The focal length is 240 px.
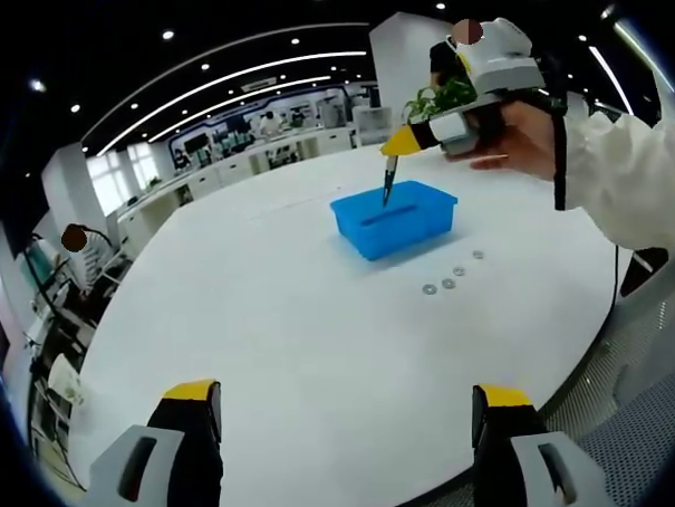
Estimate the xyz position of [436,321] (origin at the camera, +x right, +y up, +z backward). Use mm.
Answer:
(100, -67, -214)

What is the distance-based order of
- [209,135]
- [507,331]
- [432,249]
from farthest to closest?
[209,135], [432,249], [507,331]

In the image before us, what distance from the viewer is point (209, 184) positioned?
2.38 metres

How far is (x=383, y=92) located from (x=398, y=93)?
0.40 meters

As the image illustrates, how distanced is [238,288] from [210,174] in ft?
8.54

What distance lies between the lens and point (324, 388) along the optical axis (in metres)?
0.18

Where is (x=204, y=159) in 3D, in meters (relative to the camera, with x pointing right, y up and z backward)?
(-3.103, 2.242, -4.555)

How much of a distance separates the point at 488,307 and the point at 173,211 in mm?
4068

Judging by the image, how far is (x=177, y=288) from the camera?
0.36m

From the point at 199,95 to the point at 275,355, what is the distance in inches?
244.13

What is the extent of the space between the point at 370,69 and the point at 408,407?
6.35m

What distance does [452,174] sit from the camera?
1.889ft

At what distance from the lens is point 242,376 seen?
0.658 ft

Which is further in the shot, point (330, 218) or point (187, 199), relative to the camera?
point (187, 199)

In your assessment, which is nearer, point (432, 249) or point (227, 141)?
point (432, 249)

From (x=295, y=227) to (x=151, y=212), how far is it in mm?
3256

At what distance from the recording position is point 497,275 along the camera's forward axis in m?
0.24

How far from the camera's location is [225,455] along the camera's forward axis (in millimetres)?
130

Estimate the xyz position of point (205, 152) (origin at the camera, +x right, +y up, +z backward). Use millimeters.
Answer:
(-3071, 2392, -4506)

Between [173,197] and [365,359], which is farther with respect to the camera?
[173,197]

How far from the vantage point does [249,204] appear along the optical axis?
0.65 metres

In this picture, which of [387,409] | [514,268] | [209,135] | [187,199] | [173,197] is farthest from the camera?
[209,135]

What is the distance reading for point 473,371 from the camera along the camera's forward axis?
16.0 centimetres
